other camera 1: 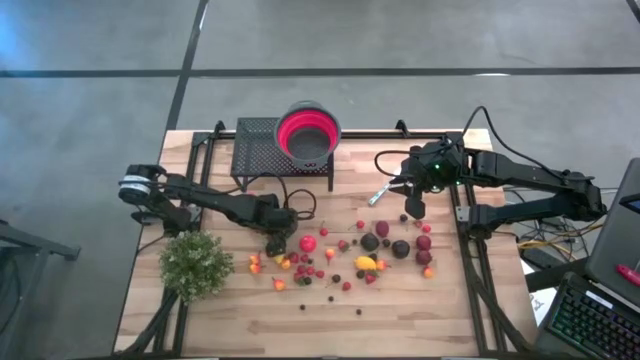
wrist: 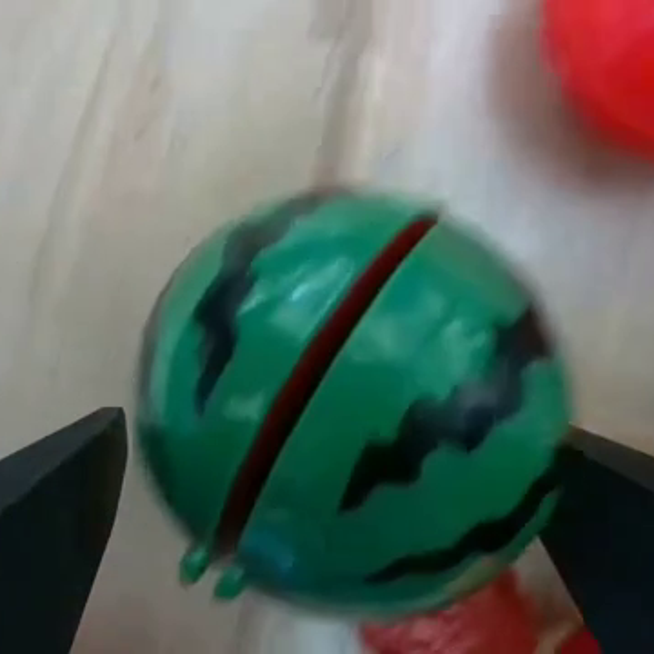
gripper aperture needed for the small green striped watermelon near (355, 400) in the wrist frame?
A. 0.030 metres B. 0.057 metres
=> B
